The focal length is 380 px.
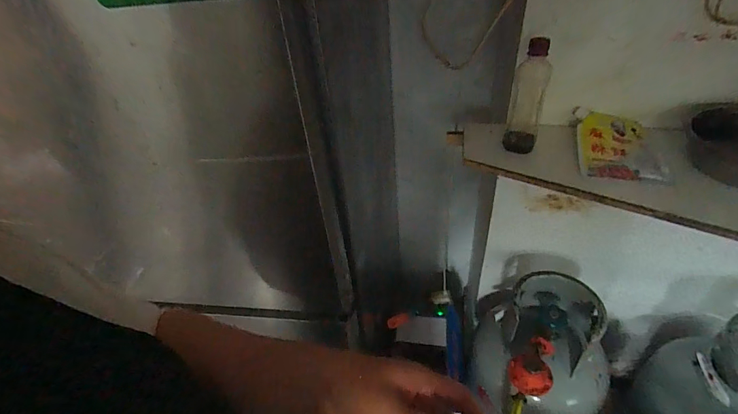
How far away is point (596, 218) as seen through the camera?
32.62 inches

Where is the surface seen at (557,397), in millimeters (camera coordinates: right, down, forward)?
(396, 400, 790)

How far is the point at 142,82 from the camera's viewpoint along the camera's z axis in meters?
0.389

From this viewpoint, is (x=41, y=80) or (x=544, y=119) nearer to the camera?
(x=41, y=80)

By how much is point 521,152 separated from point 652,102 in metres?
0.260

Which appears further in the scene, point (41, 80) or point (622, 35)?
point (622, 35)

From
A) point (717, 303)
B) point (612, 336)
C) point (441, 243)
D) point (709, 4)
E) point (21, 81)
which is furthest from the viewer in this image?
point (441, 243)

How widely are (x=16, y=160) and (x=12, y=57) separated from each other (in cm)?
11.0

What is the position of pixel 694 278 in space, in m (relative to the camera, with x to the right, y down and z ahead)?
(0.767, 0.169, 0.886)

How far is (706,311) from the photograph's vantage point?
3.064ft

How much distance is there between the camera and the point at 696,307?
93.7 centimetres

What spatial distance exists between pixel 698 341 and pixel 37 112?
122.2 centimetres

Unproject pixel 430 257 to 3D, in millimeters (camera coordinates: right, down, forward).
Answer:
(225, 185, 1380)

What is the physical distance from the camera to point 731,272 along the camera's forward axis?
0.845 metres

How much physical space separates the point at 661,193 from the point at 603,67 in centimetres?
24.0

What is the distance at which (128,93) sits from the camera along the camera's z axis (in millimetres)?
397

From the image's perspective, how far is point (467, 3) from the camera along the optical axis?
2.138 feet

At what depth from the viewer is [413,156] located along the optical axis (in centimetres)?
107.4

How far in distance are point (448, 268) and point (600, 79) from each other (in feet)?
2.799

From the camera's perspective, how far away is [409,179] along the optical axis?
3.759 feet

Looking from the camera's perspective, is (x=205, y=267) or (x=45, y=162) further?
(x=205, y=267)

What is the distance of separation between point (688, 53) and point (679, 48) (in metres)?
0.020

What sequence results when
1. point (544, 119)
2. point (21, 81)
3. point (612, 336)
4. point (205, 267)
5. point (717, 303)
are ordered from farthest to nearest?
point (612, 336), point (717, 303), point (544, 119), point (205, 267), point (21, 81)
